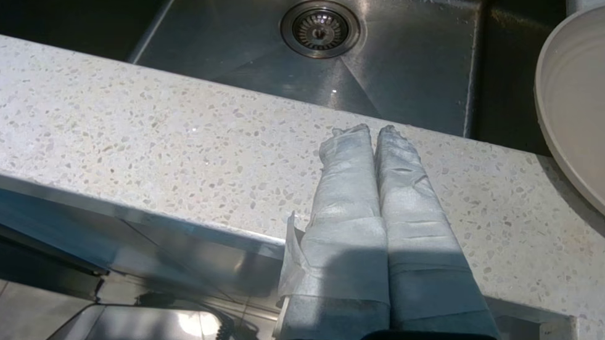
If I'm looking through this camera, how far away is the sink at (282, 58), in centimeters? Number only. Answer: 58.1
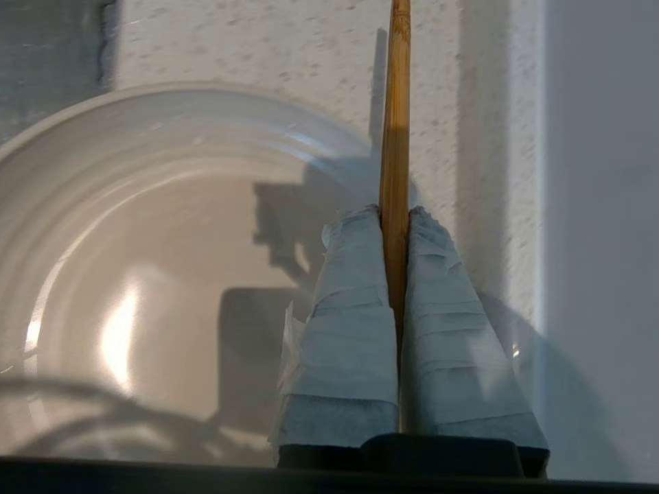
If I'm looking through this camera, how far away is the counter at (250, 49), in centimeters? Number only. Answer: 19.8
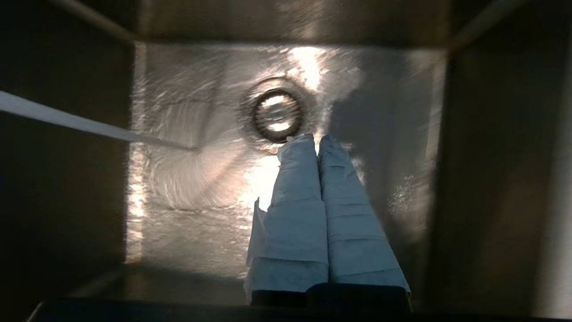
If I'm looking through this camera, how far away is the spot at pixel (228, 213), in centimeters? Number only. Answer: 47.6
